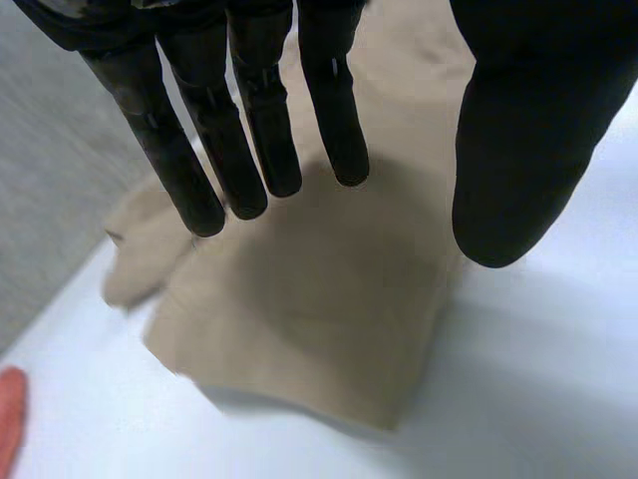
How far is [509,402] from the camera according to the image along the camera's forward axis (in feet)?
0.522

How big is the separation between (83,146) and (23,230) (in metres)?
0.162

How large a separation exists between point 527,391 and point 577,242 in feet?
0.267

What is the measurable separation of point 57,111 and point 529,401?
73.6 centimetres

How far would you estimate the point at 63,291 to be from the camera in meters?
0.634

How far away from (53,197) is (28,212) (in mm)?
41

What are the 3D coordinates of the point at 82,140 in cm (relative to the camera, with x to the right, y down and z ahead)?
(-39.4, -17.0, 64.3)

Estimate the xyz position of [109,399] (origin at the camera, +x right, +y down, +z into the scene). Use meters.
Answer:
(-0.162, 0.121, 0.298)

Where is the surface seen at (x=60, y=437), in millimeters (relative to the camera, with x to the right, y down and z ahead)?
(-207, 155, 309)

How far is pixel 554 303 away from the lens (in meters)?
0.177

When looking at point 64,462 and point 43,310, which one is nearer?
point 64,462

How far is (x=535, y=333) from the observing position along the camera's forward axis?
0.173m

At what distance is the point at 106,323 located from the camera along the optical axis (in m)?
0.405

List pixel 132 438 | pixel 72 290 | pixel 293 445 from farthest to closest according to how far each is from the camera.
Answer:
pixel 72 290 → pixel 132 438 → pixel 293 445

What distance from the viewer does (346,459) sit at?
17.2 cm

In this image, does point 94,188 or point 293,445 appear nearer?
point 293,445

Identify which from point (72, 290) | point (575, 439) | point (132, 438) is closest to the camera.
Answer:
point (575, 439)

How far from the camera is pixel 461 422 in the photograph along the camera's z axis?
0.531 feet

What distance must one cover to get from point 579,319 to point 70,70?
29.69 inches

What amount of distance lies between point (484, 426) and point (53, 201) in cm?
69.8

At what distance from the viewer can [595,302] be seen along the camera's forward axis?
17.0 cm

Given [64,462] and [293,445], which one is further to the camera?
[64,462]

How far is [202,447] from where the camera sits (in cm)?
21.0
